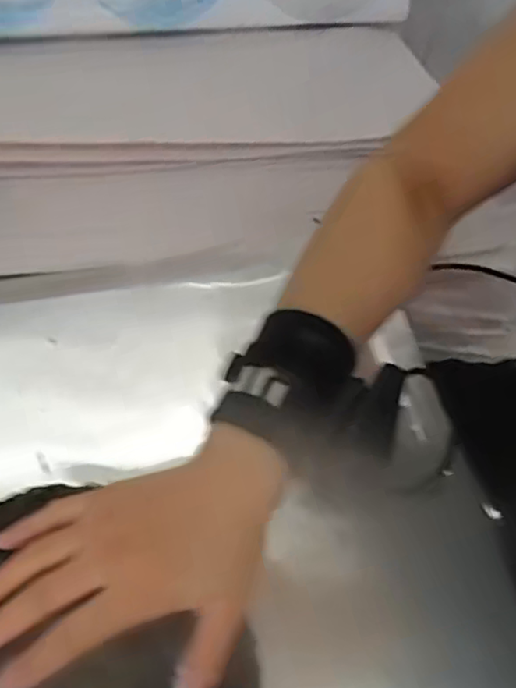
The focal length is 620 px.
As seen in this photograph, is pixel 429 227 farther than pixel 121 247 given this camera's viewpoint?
No

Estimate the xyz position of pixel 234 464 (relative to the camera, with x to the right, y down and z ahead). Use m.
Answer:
(-0.015, 0.067, 0.342)

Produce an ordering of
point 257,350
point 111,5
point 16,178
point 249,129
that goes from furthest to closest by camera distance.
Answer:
point 249,129
point 111,5
point 16,178
point 257,350

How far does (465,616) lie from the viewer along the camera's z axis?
39.0cm

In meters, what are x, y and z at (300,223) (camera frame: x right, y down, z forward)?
(0.033, -0.103, 0.541)

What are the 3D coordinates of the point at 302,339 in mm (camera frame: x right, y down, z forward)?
(24, -2, 367)

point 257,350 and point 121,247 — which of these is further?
point 121,247

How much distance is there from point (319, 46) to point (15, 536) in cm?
55.2

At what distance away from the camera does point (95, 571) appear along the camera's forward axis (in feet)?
1.03

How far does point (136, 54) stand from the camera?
59.4 centimetres

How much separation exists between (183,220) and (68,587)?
30.7 cm

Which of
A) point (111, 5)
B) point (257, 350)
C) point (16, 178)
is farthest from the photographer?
point (111, 5)

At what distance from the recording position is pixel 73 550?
320 mm

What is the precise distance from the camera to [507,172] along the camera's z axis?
364mm

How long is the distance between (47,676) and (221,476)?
132 millimetres

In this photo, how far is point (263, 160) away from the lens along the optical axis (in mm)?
535

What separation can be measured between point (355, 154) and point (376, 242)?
19.4cm

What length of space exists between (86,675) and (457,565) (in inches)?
9.16

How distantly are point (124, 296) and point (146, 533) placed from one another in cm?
19.0

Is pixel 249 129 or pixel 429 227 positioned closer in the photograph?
pixel 429 227

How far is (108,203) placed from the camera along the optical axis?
505 millimetres

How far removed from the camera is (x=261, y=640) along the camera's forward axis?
0.33 metres

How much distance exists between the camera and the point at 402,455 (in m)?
0.41
